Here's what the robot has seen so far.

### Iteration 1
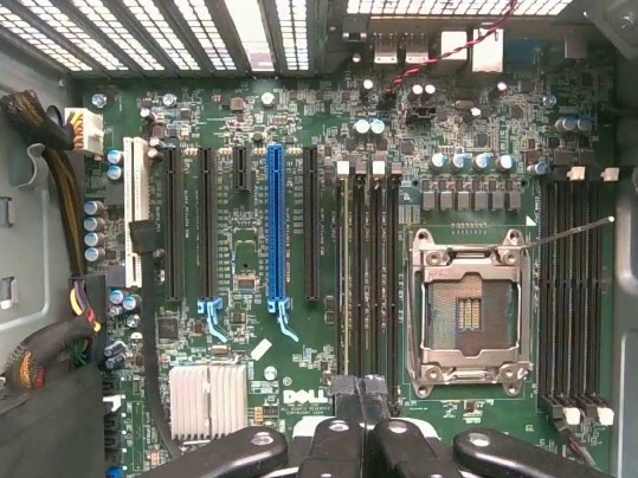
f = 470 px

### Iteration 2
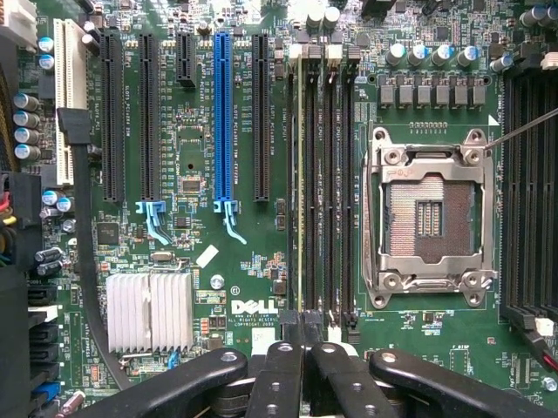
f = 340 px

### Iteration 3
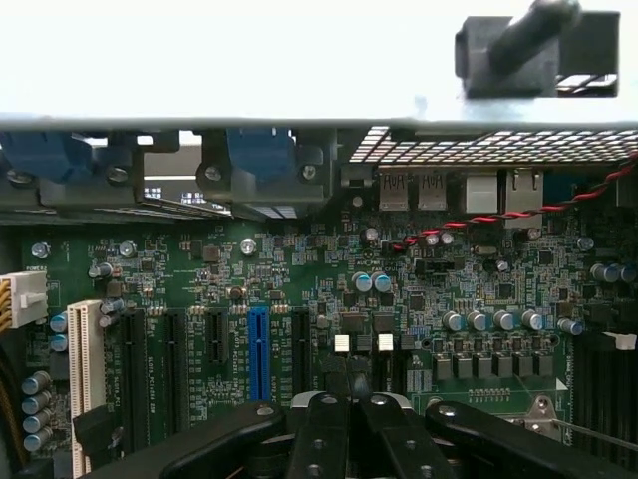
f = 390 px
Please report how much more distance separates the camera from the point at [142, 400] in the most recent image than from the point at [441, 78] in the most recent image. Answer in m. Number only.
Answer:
0.148
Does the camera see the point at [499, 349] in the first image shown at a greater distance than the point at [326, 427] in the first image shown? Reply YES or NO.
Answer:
YES.
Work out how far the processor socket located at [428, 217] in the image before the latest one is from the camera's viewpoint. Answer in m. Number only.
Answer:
0.198
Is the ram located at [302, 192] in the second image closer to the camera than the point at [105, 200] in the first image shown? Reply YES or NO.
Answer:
YES.
